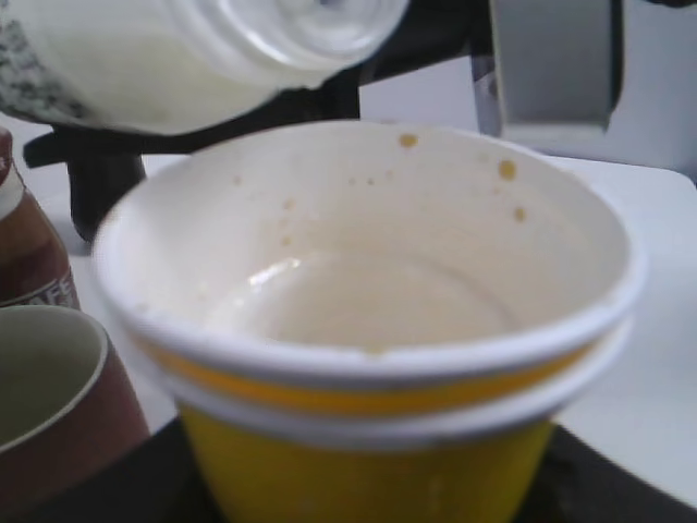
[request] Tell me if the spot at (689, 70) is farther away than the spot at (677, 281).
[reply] yes
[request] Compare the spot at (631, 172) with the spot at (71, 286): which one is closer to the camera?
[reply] It's the spot at (71, 286).
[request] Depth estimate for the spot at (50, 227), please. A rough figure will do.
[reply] About 27cm.
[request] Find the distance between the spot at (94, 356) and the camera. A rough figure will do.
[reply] Estimated at 20cm.
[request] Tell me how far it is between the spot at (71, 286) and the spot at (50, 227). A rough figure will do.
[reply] Looks like 3cm.
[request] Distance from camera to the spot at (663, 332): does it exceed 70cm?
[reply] no
